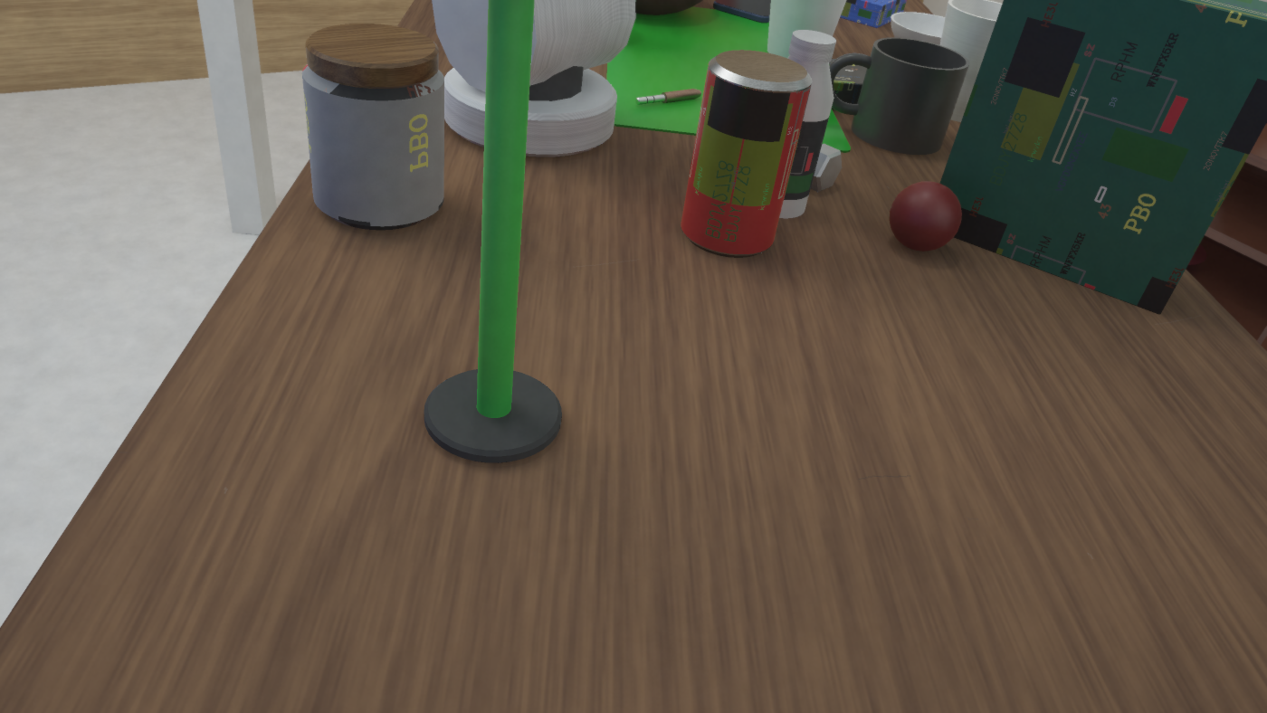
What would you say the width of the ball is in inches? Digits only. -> 1.9
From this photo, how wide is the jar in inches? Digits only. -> 3.2
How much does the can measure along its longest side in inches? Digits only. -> 5.2
